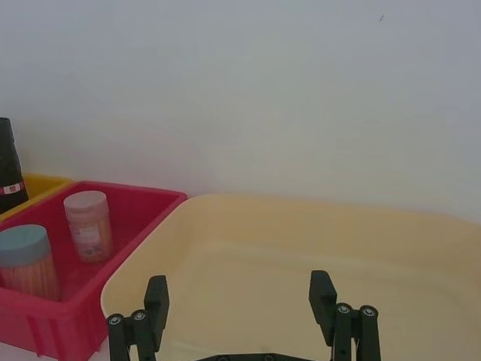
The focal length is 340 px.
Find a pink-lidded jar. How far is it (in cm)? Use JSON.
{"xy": [86, 208], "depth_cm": 39.1}
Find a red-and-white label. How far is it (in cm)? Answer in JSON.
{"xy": [15, 188], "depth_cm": 45.9}
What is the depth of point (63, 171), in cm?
51.3
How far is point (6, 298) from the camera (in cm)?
26.9
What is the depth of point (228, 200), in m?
0.43
